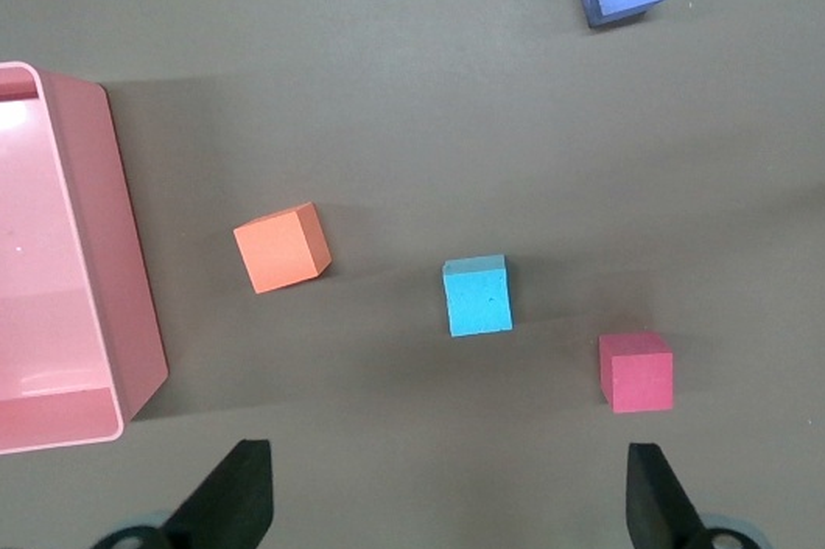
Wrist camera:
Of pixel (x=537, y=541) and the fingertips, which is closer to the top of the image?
The fingertips
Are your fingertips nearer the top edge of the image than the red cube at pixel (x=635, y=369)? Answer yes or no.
No
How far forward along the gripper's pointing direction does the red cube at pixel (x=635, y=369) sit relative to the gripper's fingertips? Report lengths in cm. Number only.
40.3
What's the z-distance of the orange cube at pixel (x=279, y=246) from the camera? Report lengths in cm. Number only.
53.8
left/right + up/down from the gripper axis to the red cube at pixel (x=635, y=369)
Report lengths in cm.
14.8 right, then 10.7 down
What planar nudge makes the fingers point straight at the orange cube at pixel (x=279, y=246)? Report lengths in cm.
17.9 left, then 1.4 up
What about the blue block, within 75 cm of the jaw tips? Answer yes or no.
Yes
